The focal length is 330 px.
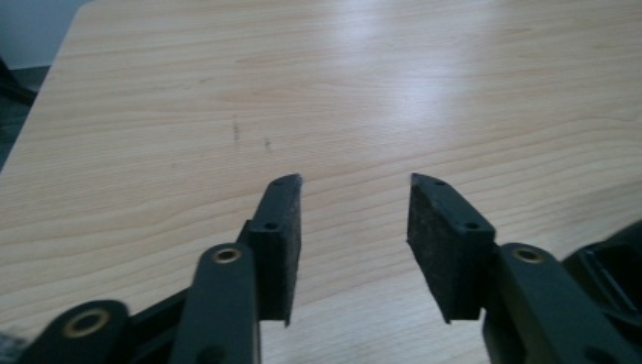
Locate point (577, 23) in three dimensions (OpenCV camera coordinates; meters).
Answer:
(0.306, -0.189, 0.390)

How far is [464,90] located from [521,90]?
53 mm

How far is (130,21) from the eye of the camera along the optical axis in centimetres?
35.4

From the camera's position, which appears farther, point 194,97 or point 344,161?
point 194,97

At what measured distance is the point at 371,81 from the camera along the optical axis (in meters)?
0.293

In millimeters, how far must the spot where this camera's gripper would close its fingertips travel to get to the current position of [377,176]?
109

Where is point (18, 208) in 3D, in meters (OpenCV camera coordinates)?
(-0.179, 0.016, 0.193)

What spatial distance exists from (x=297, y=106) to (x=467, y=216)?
0.676 feet

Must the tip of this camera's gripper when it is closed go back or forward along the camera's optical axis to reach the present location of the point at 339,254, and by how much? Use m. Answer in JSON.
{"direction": "forward", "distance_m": 0.067}

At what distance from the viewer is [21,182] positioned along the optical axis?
20.5 cm

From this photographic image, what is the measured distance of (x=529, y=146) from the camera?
24.3 cm

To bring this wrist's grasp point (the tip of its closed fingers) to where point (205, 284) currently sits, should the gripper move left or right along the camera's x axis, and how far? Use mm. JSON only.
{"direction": "left", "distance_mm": 31}

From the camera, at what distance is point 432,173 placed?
0.223m

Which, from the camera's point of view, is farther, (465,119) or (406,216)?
(465,119)

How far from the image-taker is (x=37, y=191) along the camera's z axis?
20.1 centimetres

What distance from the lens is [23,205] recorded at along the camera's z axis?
19.4 centimetres

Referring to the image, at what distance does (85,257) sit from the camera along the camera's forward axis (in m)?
0.174

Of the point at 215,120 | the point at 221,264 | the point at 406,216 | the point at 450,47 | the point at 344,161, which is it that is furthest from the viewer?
the point at 450,47

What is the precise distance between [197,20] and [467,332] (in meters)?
0.384

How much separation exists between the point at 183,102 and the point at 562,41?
39.7cm

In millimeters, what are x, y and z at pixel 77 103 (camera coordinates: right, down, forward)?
(-194, -62, 259)

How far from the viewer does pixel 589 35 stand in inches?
14.52

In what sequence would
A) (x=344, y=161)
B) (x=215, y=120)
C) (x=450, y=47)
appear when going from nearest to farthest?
(x=344, y=161), (x=215, y=120), (x=450, y=47)

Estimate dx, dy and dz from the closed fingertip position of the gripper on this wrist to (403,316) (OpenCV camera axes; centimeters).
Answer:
(3.0, 5.8, 4.6)

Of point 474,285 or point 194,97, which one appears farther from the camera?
point 194,97

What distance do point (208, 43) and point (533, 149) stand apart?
0.307 meters

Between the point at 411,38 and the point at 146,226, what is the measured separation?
31.0 centimetres
